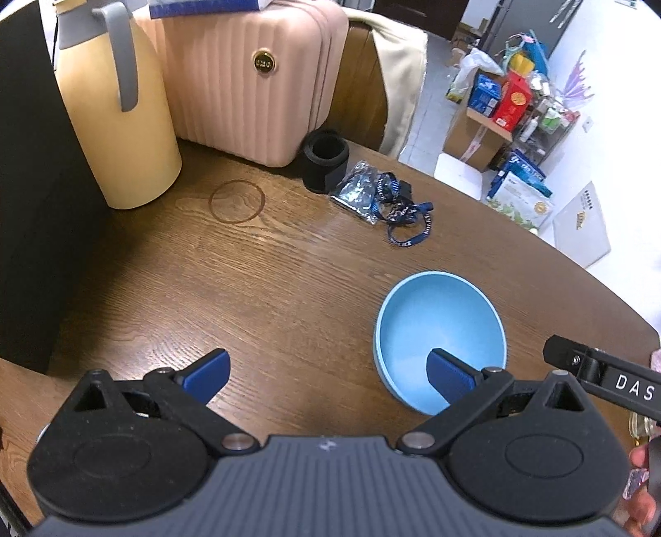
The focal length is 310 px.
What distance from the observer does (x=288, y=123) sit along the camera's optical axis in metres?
0.345

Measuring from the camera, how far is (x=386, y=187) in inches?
16.75

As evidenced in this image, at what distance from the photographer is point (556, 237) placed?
1197mm

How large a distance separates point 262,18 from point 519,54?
2376mm

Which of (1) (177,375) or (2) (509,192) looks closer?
(1) (177,375)

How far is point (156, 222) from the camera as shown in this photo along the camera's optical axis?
1.206 feet

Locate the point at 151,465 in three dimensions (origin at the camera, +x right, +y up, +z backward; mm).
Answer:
(-35, -37, -45)

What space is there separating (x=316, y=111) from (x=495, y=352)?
1.228ft

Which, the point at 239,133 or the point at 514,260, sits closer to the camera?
the point at 239,133

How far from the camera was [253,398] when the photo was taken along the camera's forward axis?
296 mm

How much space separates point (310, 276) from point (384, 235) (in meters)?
0.122

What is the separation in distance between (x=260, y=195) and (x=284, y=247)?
9.2 cm

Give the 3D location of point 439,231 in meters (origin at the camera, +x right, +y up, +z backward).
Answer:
(0.164, 0.066, -0.436)

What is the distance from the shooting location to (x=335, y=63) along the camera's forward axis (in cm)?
34.8

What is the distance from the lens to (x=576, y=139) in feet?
3.834

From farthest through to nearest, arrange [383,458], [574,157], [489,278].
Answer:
[574,157], [489,278], [383,458]

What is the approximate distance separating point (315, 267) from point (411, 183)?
0.226 m

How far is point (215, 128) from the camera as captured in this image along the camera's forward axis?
0.382 meters

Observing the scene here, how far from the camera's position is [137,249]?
346 mm

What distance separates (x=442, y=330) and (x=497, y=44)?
273.0cm

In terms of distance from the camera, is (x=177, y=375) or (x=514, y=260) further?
(x=514, y=260)

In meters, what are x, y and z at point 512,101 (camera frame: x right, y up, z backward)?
(0.975, 0.930, -1.235)

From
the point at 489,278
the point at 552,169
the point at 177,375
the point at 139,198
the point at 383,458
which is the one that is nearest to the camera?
the point at 383,458
